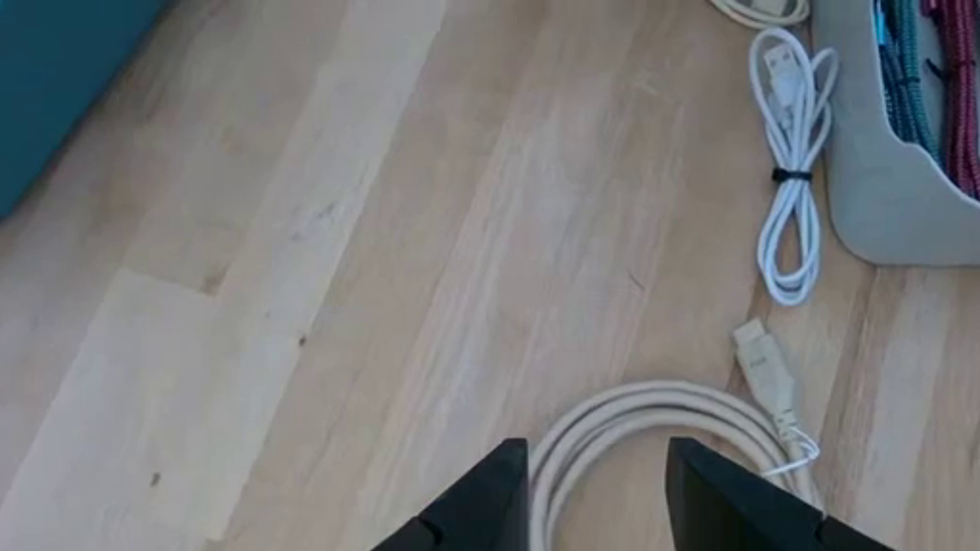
the blue bin @ [23, 58] left/right of gripper: left
forward fingertip travel left to the blue bin @ [23, 58]: 169 millimetres
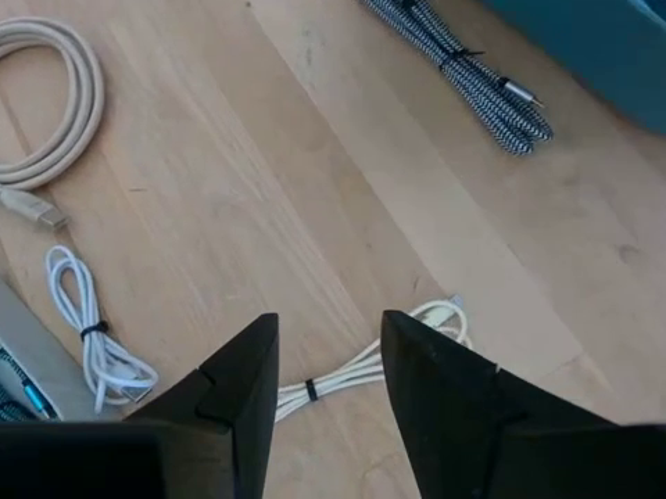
the teal bin @ [658, 75] left/right of gripper: right
forward fingertip travel left to the teal bin @ [658, 75]: 128 millimetres
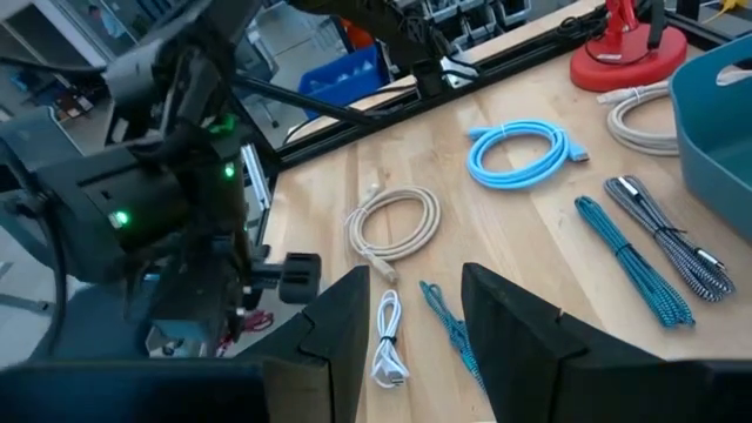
the teal bin @ [711, 106] left/right of gripper: right
forward fingertip travel left to the teal bin @ [711, 106]: 291 millimetres
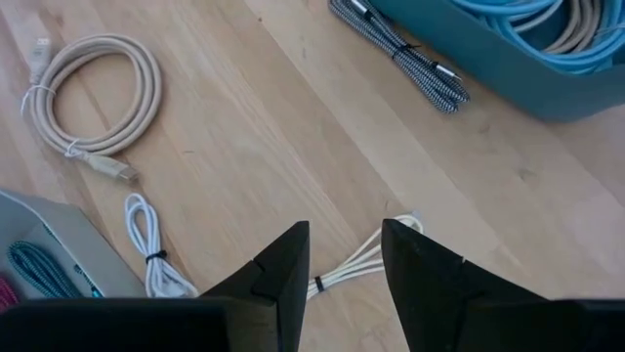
the teal bin @ [561, 96] left/right of gripper: right
forward fingertip travel left to the teal bin @ [561, 96]: 130 millimetres
